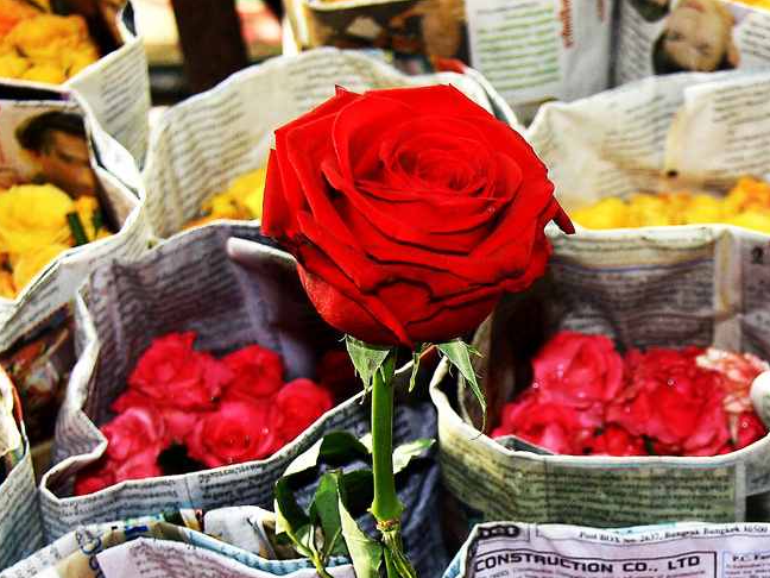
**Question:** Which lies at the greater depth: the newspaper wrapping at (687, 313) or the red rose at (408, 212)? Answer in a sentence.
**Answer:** It's the newspaper wrapping.

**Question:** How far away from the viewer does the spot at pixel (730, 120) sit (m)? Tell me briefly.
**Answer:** Around 1.186 meters.

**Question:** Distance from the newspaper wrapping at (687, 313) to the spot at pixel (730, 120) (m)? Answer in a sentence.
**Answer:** The distance is about 0.135 meters.

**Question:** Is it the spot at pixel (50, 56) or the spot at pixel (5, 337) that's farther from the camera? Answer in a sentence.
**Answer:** The spot at pixel (50, 56) is further.

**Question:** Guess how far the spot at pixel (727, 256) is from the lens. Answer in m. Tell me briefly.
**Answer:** 1.080 meters, roughly.

